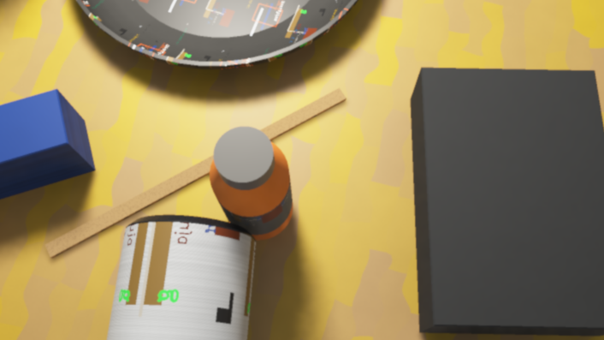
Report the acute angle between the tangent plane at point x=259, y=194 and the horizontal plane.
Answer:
Around 66°.
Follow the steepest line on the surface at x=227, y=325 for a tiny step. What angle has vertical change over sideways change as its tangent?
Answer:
Around 52°.
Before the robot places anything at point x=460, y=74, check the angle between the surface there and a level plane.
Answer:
Around 0°.
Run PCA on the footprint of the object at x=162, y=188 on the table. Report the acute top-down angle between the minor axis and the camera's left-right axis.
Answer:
Around 63°.
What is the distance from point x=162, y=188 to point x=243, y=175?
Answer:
Around 12 cm.
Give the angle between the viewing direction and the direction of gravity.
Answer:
Around 19°.
